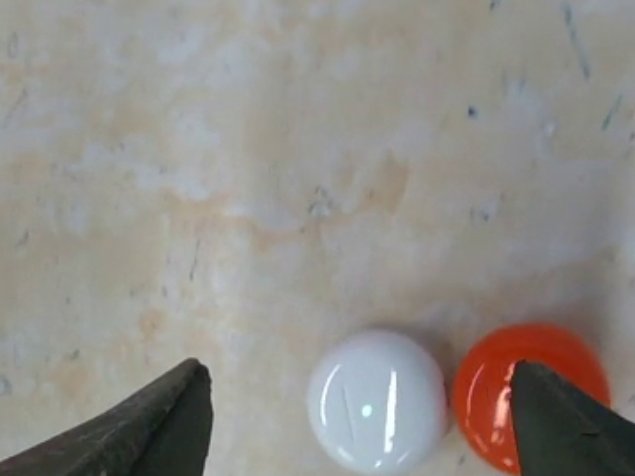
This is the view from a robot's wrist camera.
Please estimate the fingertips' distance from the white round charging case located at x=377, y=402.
The Euclidean distance from the gripper fingertips to the white round charging case located at x=377, y=402 is 80 mm.
